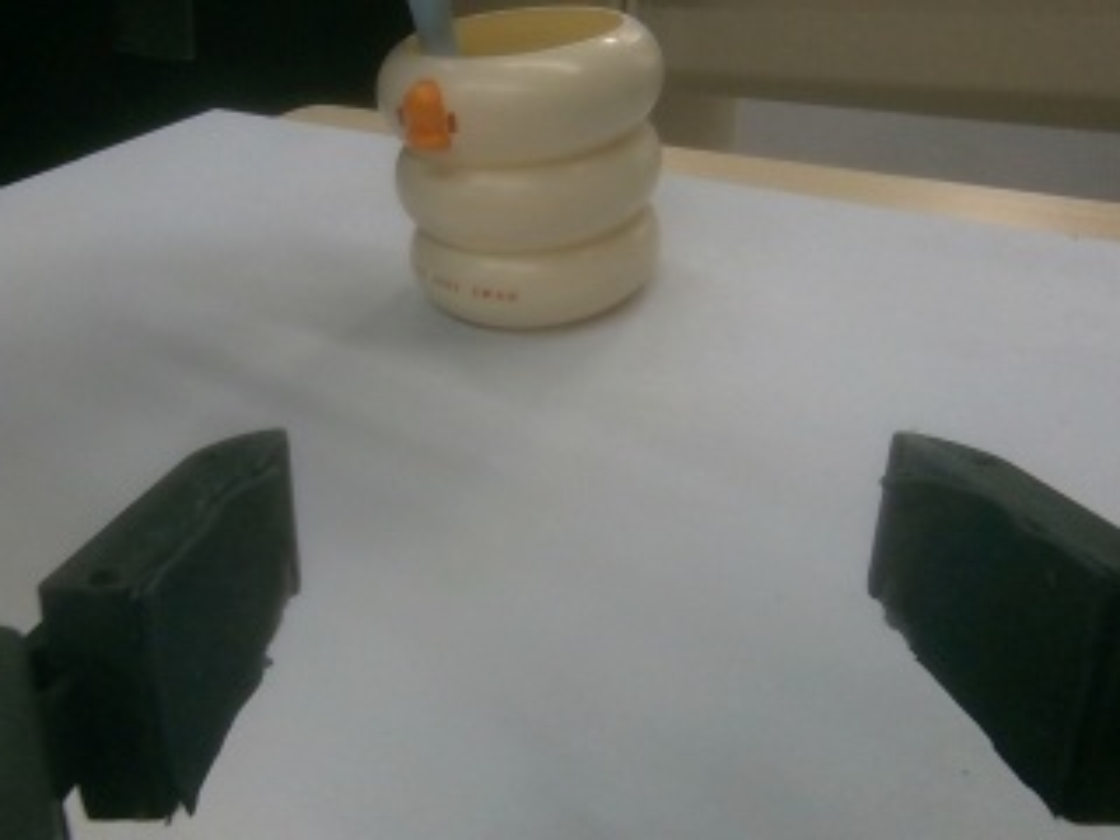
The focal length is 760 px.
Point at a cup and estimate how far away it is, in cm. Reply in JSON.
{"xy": [530, 155], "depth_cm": 25.3}
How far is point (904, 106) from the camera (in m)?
1.481
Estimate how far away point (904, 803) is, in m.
0.149
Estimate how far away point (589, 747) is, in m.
0.164
